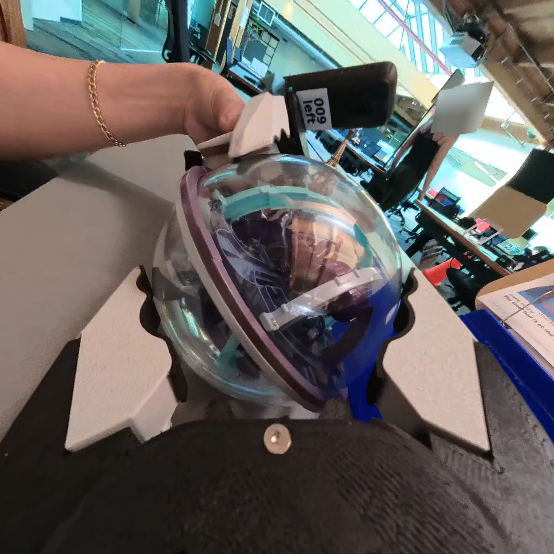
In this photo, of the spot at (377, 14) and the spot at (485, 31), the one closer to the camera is the spot at (485, 31).
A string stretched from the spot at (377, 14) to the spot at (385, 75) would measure 740 cm.
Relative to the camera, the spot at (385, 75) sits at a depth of 18 cm.
